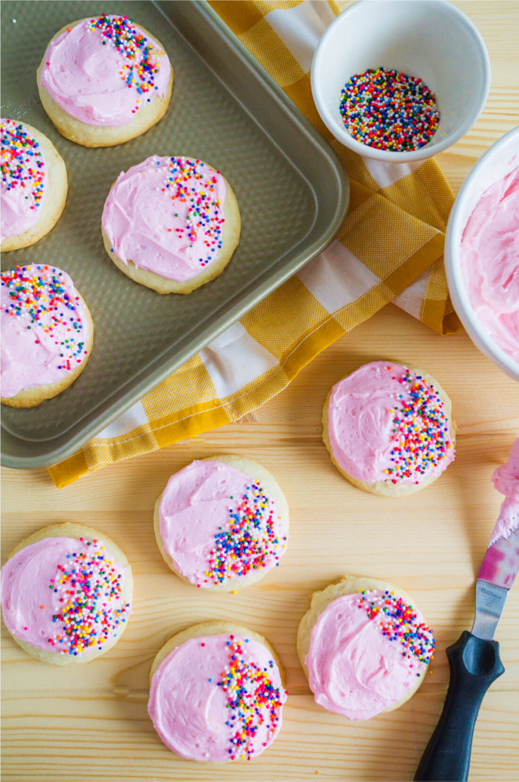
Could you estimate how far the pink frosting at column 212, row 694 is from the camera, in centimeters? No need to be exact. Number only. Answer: 38
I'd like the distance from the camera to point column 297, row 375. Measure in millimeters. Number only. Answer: 406
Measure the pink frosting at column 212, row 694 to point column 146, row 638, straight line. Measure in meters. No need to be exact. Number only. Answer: 0.05
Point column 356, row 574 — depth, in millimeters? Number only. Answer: 399
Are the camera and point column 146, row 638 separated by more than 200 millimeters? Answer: Yes
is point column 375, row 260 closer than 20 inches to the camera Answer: Yes
